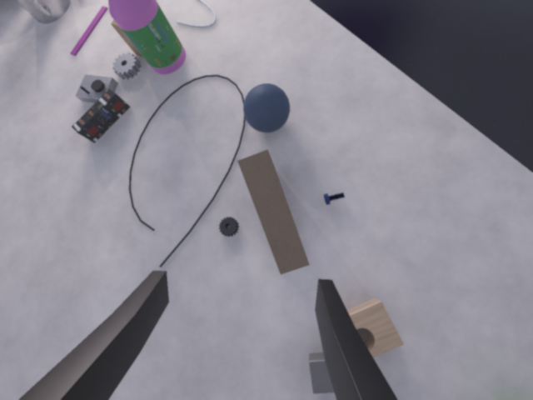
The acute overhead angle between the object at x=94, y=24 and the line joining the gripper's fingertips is 67 degrees.
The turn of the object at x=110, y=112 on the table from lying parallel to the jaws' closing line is 50 degrees.
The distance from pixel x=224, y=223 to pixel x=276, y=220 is 7.7 cm.
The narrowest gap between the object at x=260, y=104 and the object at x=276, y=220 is 4.7 cm.
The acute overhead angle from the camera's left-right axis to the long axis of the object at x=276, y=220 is 72 degrees.
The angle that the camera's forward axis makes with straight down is 18 degrees.
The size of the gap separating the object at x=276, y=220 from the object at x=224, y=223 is 3.4 cm.
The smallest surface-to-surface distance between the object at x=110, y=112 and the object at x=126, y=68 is 4.5 cm.
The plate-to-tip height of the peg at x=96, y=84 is 0.7 cm.
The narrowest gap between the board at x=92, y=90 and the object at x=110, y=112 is 2.0 cm.
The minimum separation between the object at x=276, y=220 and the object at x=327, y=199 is 4.8 cm.
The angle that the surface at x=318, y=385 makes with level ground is 0 degrees.
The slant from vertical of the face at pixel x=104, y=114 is 0 degrees.
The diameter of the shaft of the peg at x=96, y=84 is 2.2 cm.
